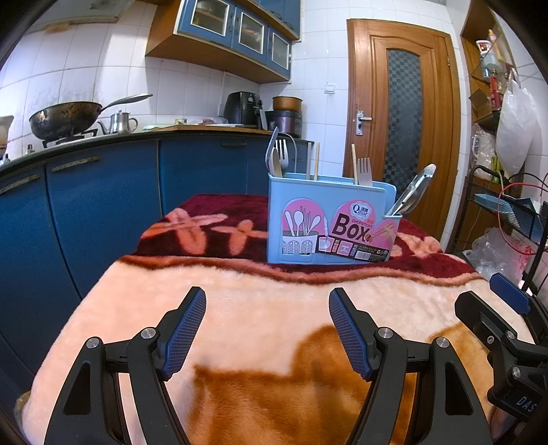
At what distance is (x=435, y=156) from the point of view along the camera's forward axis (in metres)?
1.047

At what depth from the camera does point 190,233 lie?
0.327 m

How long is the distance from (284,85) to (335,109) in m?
0.500

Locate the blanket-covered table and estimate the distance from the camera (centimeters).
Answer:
(239,308), 18.8 centimeters

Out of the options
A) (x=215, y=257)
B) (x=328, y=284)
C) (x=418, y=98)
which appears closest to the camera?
(x=328, y=284)

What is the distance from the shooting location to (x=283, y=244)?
0.857ft

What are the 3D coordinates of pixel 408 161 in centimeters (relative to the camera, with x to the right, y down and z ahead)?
(95.6, -50.2, 116.2)

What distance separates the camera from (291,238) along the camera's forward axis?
0.843 feet

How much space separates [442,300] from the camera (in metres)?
0.189

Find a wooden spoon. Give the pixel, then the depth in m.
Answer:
(276, 162), 0.266 m

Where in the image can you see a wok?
(65, 120)

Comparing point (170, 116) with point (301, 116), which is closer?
point (170, 116)

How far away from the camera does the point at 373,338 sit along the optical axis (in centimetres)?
7.0

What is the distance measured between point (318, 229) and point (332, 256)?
1.79 inches

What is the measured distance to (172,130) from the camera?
57.1 centimetres

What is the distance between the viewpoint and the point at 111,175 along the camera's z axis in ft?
1.530

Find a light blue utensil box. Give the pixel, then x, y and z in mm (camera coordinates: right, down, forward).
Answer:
[330, 222], at (73, -14, 248)

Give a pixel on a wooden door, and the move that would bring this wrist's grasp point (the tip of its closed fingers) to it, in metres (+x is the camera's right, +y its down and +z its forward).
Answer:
[404, 120], offset (0.915, -0.807, 0.937)

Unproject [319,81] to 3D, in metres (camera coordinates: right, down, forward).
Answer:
(0.386, -1.188, 1.304)

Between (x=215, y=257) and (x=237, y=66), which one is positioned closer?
(x=215, y=257)

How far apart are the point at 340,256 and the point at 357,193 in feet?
0.276

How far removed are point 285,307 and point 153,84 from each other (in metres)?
1.297
